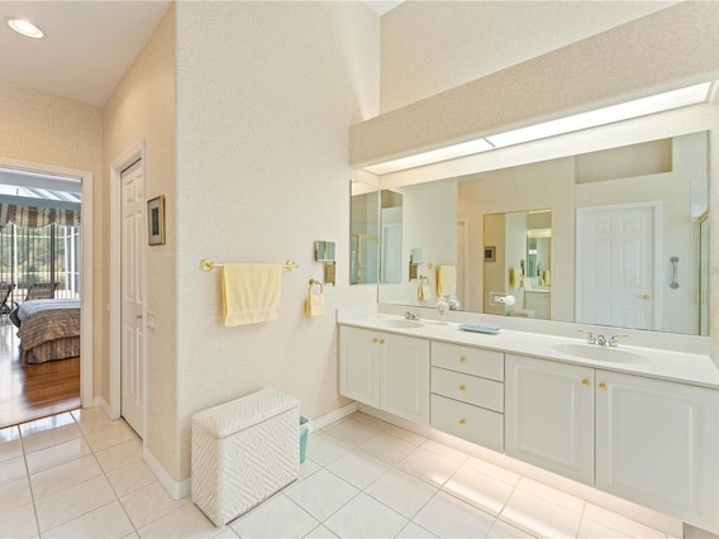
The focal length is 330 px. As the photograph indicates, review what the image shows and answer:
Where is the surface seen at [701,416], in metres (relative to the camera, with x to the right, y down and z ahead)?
(1.48, 0.64, 1.52)

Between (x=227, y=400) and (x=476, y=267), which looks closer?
(x=227, y=400)

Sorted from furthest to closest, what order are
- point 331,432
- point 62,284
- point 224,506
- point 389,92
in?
point 62,284
point 389,92
point 331,432
point 224,506

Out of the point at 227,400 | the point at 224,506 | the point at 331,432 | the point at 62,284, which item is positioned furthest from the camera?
the point at 62,284

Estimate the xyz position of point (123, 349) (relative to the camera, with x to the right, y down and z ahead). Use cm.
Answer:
(-202, 69, 274)

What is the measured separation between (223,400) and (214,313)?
556 millimetres

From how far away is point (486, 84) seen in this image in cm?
221

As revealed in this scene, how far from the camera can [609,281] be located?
217 centimetres

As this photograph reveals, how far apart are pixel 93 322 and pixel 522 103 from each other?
391 centimetres

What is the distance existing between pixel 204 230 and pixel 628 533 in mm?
2804

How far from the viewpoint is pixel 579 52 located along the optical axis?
1.89 meters

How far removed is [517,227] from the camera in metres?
2.53

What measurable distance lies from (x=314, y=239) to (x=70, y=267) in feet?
25.8

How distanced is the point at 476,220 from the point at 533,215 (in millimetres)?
414

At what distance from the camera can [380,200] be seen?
3273 millimetres

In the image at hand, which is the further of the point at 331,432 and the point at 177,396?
the point at 331,432

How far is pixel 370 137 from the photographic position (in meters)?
2.85

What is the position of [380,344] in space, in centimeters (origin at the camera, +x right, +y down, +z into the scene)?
(16, 59, 263)

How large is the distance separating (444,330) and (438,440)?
880mm

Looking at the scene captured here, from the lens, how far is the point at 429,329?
2.55 meters

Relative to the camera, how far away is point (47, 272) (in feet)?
23.1

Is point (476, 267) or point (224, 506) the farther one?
point (476, 267)

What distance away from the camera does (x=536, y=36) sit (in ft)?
8.30
